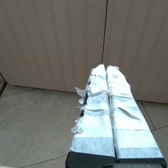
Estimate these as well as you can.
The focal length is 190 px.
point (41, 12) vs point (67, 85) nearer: Point (41, 12).
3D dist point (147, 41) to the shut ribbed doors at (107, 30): 5 inches.
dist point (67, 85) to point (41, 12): 14 inches.
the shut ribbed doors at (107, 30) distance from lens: 21 inches.
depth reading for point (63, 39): 23 inches.
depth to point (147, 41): 21 inches.
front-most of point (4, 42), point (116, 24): Point (116, 24).
